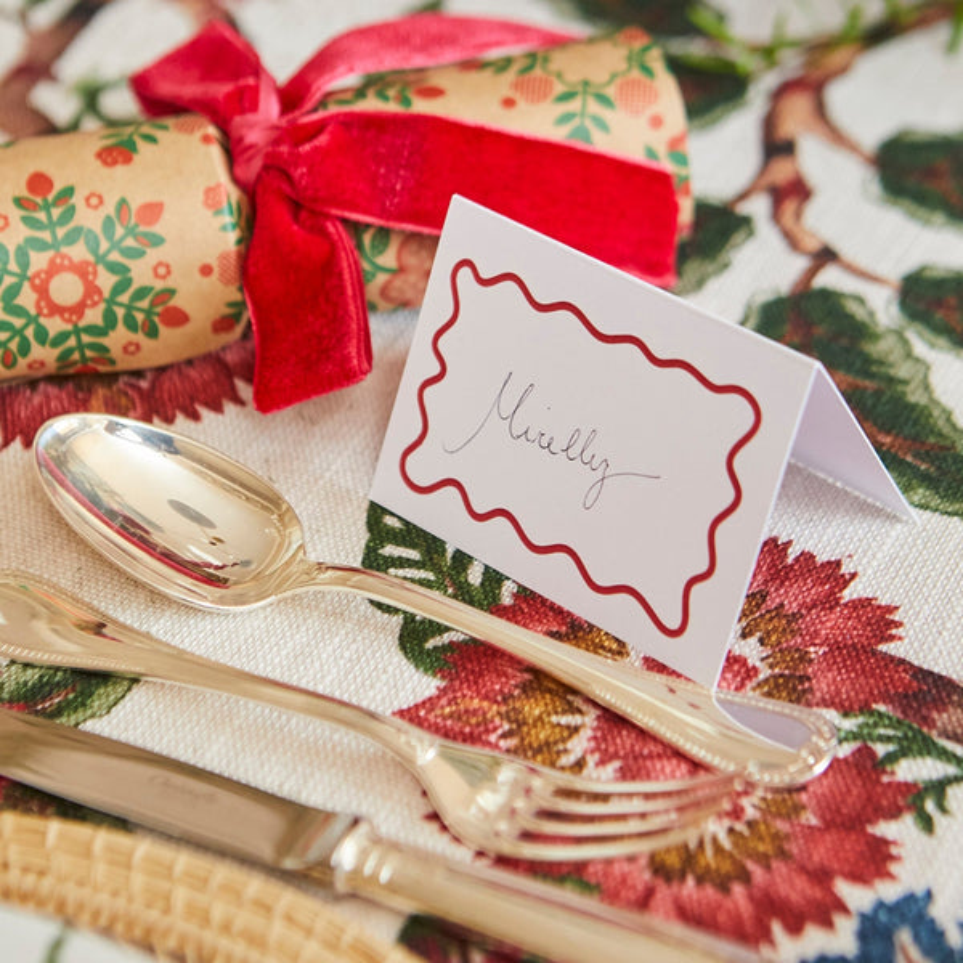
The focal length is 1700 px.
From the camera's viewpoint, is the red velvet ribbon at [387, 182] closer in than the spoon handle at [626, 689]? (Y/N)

N

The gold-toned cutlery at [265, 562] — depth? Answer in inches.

Looks like 13.6 inches.

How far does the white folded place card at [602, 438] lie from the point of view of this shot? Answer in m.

About 0.329 meters.

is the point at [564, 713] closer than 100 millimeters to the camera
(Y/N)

N

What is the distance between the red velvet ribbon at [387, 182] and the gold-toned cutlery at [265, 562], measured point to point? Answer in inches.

I'd say 3.5 inches.

